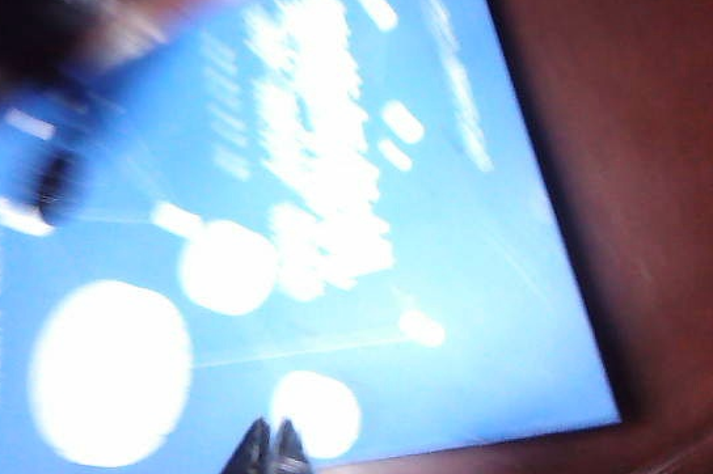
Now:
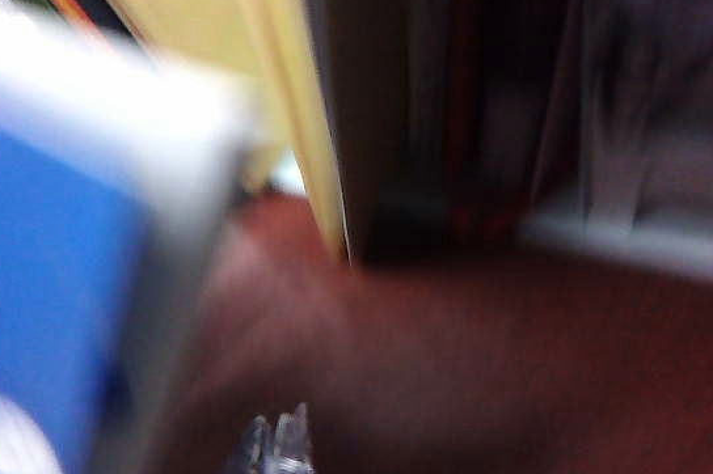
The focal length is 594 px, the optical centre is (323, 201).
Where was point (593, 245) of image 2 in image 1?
out of view
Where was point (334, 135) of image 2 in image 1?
out of view
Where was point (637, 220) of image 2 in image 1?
out of view
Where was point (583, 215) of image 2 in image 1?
out of view
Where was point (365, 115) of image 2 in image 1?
out of view
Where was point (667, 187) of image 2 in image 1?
out of view
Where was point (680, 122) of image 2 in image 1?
out of view
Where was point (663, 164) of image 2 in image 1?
out of view
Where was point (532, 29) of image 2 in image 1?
out of view
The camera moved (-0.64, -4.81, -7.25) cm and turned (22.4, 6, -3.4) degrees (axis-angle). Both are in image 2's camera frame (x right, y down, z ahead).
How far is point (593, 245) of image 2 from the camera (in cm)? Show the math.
Match in image 1: out of view, so can't triangulate
Depth ≈ 28.2 cm
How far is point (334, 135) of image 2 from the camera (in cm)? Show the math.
Match in image 1: out of view, so can't triangulate
Depth ≈ 22.0 cm
